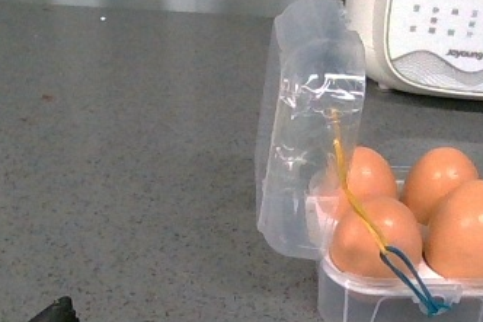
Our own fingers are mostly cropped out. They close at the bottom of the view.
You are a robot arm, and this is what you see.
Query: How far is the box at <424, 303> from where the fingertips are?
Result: Around 17 centimeters, I'd say.
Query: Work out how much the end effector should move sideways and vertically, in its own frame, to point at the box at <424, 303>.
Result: The gripper should go 6 centimeters right and 10 centimeters down.
